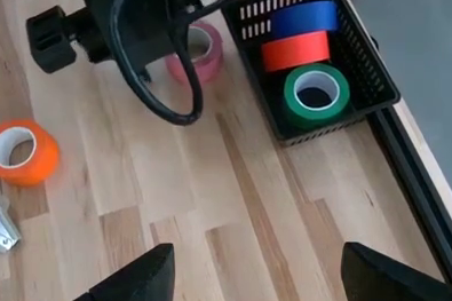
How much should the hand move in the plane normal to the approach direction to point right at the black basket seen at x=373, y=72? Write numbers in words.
one hundred nineteen millimetres right, forty-one millimetres up
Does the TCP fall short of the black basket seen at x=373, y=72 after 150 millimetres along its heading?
yes
